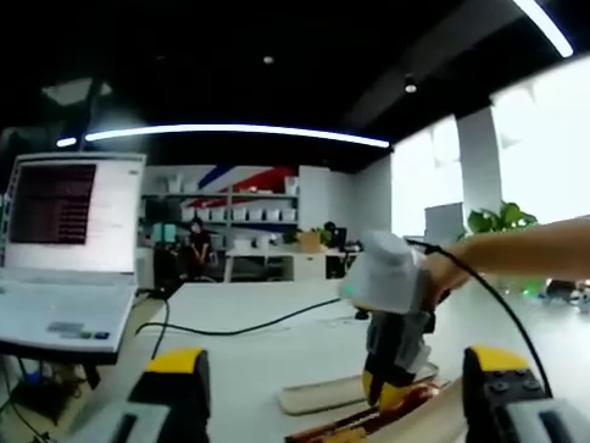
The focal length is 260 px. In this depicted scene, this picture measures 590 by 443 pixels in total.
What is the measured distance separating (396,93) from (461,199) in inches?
60.58

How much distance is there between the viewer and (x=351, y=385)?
0.292 metres

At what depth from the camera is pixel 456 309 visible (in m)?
0.577

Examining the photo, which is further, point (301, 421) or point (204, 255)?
point (204, 255)

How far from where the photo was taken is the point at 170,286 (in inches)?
132.06

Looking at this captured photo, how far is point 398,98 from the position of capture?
2.812 meters

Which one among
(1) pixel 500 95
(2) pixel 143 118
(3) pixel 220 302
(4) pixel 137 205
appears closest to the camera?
(4) pixel 137 205

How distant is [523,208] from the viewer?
1759 mm

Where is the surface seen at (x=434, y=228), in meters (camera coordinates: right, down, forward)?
(1.716, 0.072, 2.832)

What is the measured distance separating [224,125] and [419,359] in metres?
3.666

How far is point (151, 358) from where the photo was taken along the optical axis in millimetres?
344

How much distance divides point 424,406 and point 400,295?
0.465 ft

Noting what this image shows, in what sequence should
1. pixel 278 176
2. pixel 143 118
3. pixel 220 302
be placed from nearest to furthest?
pixel 220 302 → pixel 143 118 → pixel 278 176

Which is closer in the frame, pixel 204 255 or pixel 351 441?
pixel 351 441

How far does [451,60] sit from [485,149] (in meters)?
1.077

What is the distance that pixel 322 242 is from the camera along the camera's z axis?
10.085 ft

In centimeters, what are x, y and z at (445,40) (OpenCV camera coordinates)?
(126.0, -170.6, 160.3)

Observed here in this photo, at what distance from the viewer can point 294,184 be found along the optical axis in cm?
505.6

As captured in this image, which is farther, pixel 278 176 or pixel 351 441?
pixel 278 176

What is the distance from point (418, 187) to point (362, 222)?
1651 millimetres

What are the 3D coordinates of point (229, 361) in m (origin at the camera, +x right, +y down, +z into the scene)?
(-0.116, 0.225, 0.368)

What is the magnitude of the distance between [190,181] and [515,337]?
199.71 inches

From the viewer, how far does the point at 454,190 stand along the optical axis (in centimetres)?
274.4
